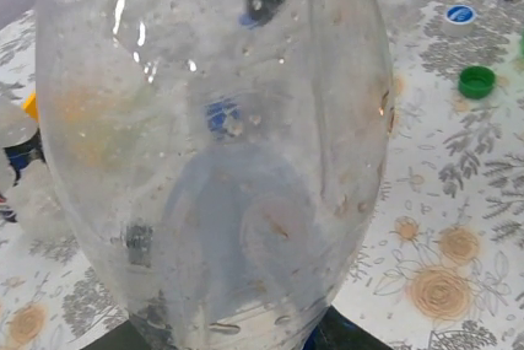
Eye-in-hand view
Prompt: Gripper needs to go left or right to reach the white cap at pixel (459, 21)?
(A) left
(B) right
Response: B

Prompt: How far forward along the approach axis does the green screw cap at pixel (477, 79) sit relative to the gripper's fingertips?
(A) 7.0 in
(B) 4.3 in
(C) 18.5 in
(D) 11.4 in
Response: D

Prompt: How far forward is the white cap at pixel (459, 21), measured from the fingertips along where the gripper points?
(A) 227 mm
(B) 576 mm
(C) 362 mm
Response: C

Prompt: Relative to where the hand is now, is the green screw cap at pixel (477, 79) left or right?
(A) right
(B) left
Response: A

